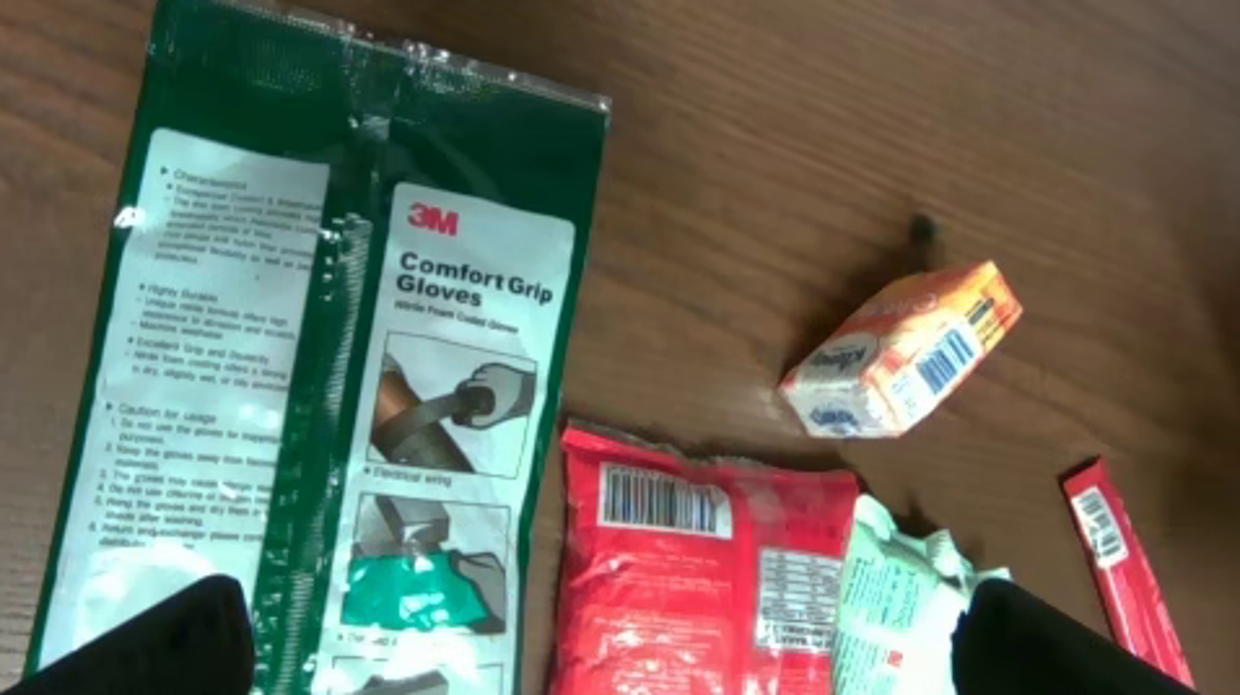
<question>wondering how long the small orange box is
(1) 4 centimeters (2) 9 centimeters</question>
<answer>(2) 9 centimeters</answer>
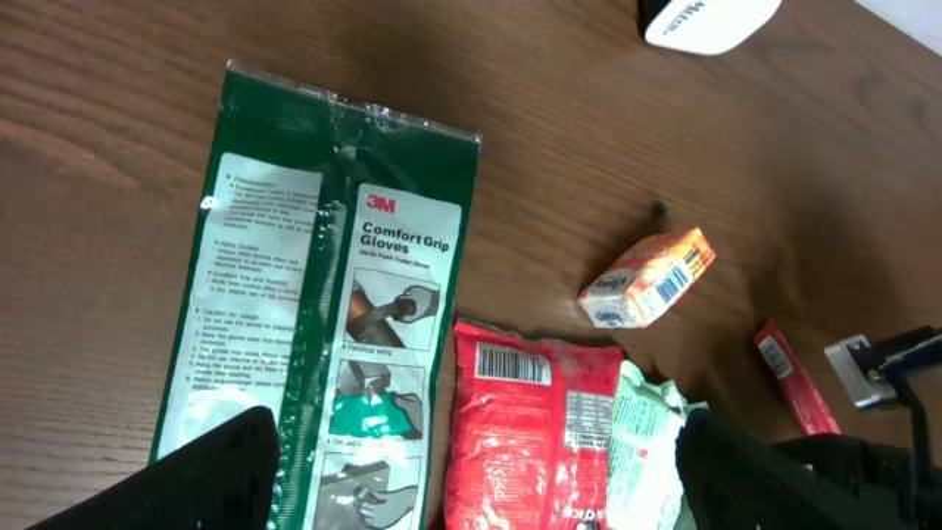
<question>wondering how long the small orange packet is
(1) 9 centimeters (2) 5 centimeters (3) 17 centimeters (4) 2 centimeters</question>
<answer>(1) 9 centimeters</answer>
